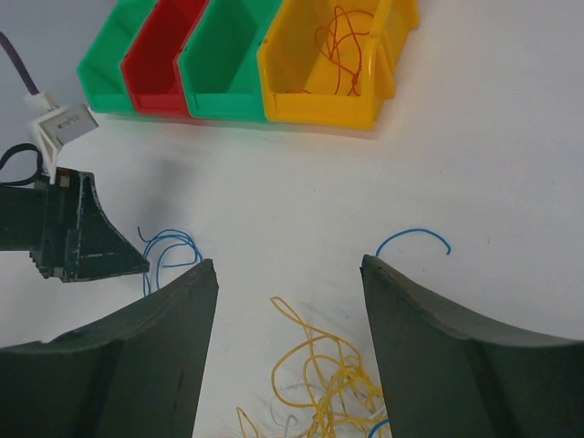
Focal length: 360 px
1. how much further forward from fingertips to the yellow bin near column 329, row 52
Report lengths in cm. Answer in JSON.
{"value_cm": 33.1}
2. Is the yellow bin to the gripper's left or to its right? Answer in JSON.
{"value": "right"}
